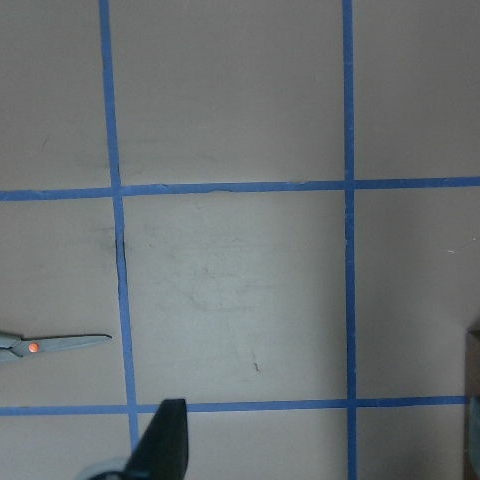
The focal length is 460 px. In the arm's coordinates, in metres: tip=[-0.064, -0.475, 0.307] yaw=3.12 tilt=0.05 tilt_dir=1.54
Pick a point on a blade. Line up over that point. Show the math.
Blade: pixel (34, 345)
Going straight down, the gripper lands at: (302, 252)
Offset right in the image ≈ -0.277 m
Offset up in the image ≈ -0.095 m
Image right, in the arm's axes = (cos(yaw), sin(yaw)) = (cos(3.12), sin(3.12)) = (-1.000, 0.022)
Image up, in the arm's axes = (-sin(yaw), cos(yaw)) = (-0.022, -1.000)
Move = offset right × image right + offset up × image up = -0.277 × (-1.000, 0.022) + (-0.095) × (-0.022, -1.000) = (0.279, 0.089) m
Goal = tip + move = (-0.064, -0.475) + (0.279, 0.089) = (0.215, -0.386) m
Distance to move = √(0.279² + 0.089²) = 0.293 m
Lined up already (within 0.02 m)? 0.293 ≥ 0.02, so no
